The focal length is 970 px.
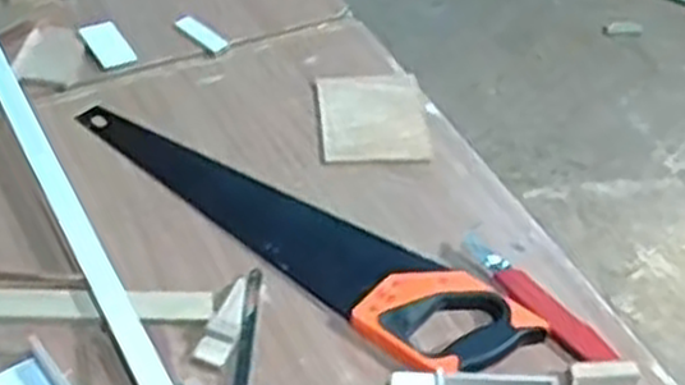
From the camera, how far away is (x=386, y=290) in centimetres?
89.8

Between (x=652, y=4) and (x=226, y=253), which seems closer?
(x=226, y=253)

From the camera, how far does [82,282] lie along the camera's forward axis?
2.855 ft

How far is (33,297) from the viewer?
87.6 cm

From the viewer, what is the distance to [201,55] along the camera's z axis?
45.42 inches

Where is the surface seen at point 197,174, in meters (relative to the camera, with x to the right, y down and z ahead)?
(-0.150, -0.018, 1.006)

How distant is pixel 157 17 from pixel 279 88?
0.199 m

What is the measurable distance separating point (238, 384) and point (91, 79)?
0.456 meters

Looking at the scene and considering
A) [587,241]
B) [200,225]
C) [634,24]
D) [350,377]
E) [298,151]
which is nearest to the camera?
[350,377]

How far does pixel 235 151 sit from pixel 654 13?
79.35 inches

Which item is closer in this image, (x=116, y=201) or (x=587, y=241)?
(x=116, y=201)

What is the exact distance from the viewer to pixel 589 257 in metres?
1.975

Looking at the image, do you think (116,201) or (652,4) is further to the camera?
(652,4)

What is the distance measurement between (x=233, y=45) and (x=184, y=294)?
41.1 centimetres

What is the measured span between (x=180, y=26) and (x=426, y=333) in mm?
534

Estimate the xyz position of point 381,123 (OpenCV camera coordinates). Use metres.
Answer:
(0.043, -0.076, 1.076)

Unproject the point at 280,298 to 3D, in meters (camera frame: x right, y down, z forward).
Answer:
(-0.057, 0.098, 0.893)

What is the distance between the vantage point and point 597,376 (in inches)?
33.25

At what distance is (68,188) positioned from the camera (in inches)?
37.07

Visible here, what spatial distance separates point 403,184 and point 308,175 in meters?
0.101

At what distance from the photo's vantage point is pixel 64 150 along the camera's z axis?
102.6 centimetres

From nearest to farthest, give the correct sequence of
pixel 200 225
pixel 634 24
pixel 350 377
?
pixel 350 377, pixel 200 225, pixel 634 24

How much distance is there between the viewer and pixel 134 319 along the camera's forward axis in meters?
0.839
